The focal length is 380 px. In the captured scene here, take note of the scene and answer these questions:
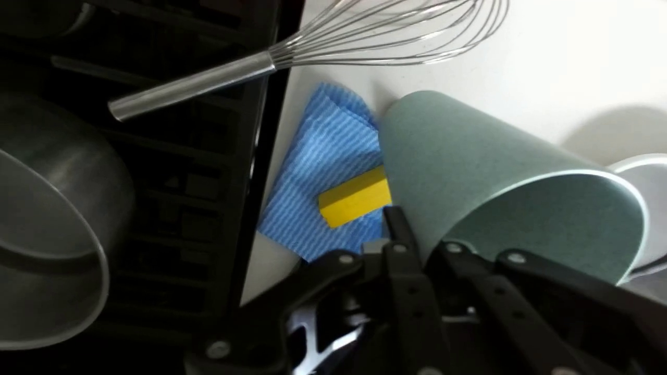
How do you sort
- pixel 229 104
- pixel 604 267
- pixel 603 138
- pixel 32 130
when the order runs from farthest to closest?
pixel 603 138, pixel 229 104, pixel 32 130, pixel 604 267

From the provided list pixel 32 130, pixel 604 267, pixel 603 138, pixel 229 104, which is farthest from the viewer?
pixel 603 138

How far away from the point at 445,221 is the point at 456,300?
0.030 m

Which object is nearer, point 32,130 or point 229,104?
point 32,130

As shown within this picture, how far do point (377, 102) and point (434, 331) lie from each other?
286 mm

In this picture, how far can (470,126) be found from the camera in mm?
168

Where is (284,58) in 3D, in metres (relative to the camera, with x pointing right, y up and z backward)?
(-0.038, 0.098, -0.282)

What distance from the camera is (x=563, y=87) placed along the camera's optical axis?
34.7 cm

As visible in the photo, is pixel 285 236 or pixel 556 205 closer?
pixel 556 205

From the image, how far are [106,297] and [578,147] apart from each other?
17.04 inches

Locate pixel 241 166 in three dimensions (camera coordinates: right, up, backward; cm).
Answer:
(-8.3, 2.1, -33.6)

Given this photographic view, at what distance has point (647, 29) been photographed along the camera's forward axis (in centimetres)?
32.4

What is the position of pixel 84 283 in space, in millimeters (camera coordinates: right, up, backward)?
(-223, -83, -338)

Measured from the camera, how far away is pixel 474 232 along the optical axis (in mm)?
206

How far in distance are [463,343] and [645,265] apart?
0.437 m

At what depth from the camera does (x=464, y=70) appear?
336 mm

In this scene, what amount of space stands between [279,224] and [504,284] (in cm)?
31.0

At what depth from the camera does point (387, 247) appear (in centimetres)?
13.0

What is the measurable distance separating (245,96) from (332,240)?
176 millimetres

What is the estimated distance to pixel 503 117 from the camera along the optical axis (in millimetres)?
360

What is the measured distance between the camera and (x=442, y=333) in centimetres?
8.2

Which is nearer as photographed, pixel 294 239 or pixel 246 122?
pixel 246 122

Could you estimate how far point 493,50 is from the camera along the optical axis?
1.078 feet
